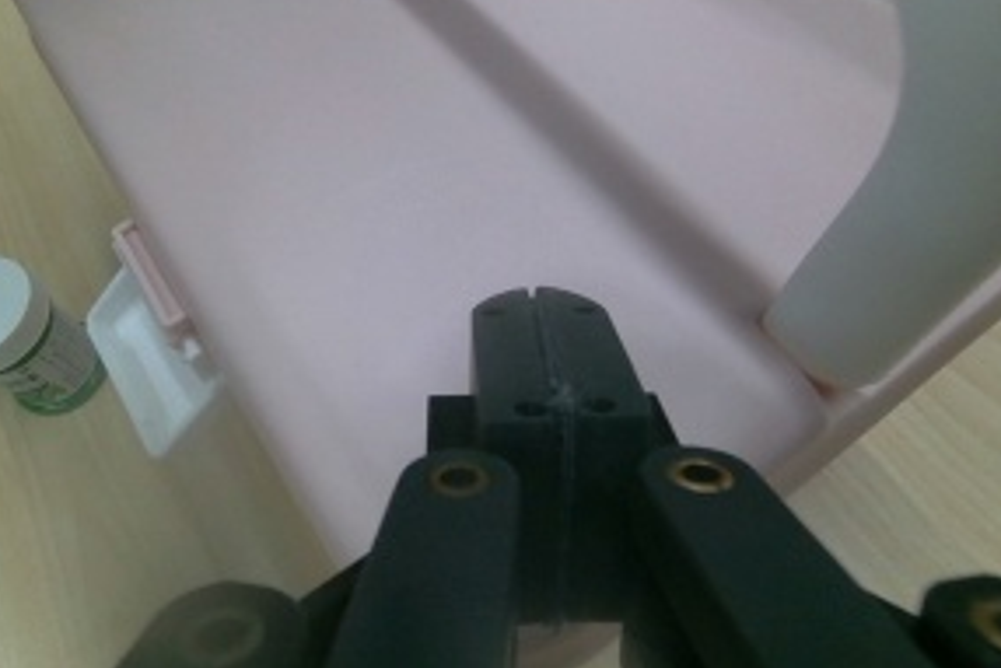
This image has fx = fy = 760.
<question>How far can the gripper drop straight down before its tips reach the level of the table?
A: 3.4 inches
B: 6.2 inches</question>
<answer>B</answer>
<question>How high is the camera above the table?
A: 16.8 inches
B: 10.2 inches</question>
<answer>B</answer>
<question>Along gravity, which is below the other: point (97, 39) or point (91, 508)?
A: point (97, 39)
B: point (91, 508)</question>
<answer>B</answer>
